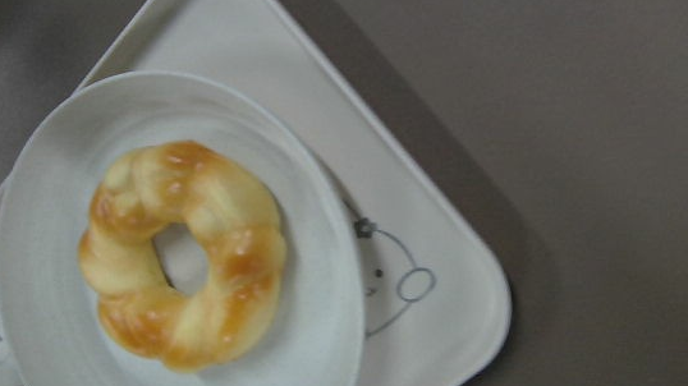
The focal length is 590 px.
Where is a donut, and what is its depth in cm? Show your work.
Location: (155, 187)
Edge pixels: (140, 355), (226, 158)
Span in the image = √((226 - 140)² + (355 - 158)²) = 215 px
Real span ≈ 10.0 cm
Distance = focal length · real span / span in the image = 590 · 10.0 / 215 = 27.4 cm
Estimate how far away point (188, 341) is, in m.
0.258
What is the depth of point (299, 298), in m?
0.265
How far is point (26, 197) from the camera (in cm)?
29.6
